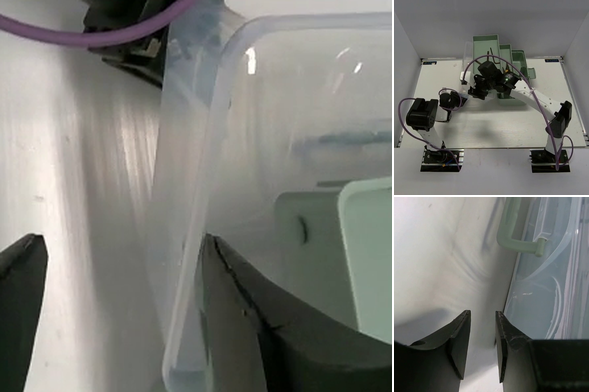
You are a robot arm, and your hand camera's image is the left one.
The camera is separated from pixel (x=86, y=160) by 38.5 cm.
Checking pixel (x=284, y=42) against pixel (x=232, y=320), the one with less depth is pixel (x=232, y=320).
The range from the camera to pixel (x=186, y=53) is 30.4 cm.
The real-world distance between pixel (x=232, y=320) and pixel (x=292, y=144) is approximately 34.7 cm.
